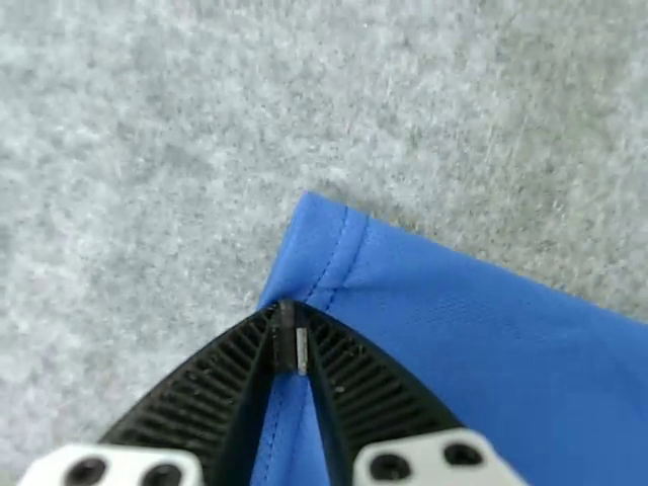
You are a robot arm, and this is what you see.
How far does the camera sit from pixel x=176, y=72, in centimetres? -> ~13.9 centimetres
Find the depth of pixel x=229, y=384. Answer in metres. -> ~0.097 metres
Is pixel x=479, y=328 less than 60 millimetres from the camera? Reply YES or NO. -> NO
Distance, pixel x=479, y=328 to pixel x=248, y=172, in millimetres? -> ~86 millimetres
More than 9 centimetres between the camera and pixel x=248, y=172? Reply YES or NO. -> YES
